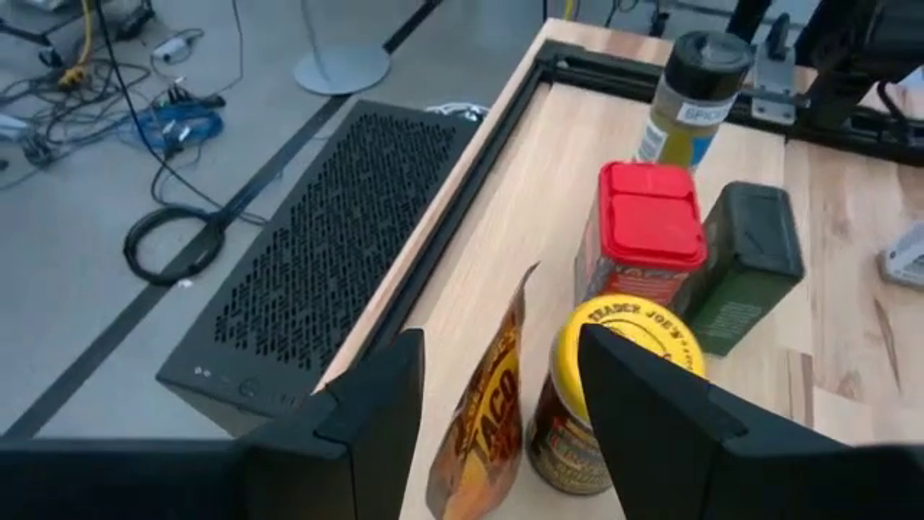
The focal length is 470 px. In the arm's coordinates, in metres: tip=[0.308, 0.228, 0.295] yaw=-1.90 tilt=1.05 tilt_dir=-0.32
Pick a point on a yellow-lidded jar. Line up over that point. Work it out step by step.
Yellow-lidded jar: at (563, 448)
Where the gripper would land: (494, 505)
Error right in the image ≈ 0.027 m
Error up in the image ≈ 0.008 m
Image right, in the arm's axes = (cos(yaw), sin(yaw)) = (cos(-1.90), sin(-1.90)) = (-0.323, -0.946)
Image up, in the arm's axes = (-sin(yaw), cos(yaw)) = (0.946, -0.323)
Move = error right × image right + error up × image up = 0.027 × (-0.323, -0.946) + 0.008 × (0.946, -0.323) = (-0.001, -0.028) m
Target = tip + move = (0.308, 0.228) + (-0.001, -0.028) = (0.307, 0.200) m
Distance to move = √((-0.001)² + (-0.028)²) = 0.028 m
Lined up before the move (within 0.02 m)? 0.028 ≥ 0.02, so no
